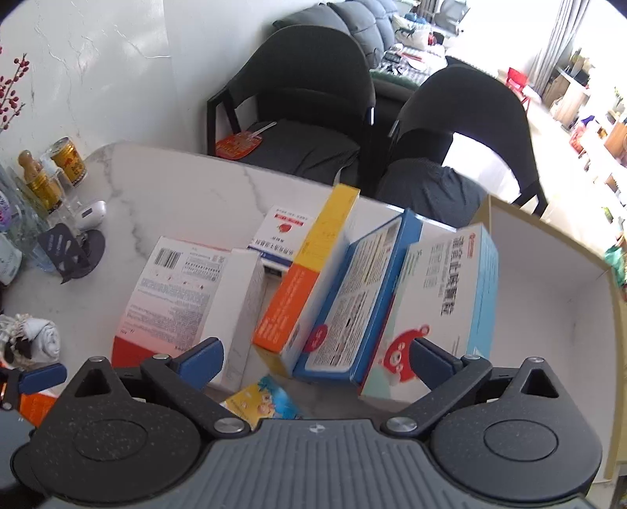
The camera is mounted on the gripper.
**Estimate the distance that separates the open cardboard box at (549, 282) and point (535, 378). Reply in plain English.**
The open cardboard box at (549, 282) and point (535, 378) sit about 38.9 centimetres from each other.

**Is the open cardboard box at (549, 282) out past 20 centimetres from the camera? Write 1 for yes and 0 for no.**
1

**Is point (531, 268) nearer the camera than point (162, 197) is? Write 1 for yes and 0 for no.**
1

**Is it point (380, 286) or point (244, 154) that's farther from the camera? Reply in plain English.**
Of point (380, 286) and point (244, 154), the one sitting further away is point (244, 154).

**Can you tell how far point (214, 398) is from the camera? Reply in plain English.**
As far as I can tell, point (214, 398) is 27.3 centimetres from the camera.

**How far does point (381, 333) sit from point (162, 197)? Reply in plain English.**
The segment joining point (162, 197) and point (381, 333) has a length of 37.8 centimetres.

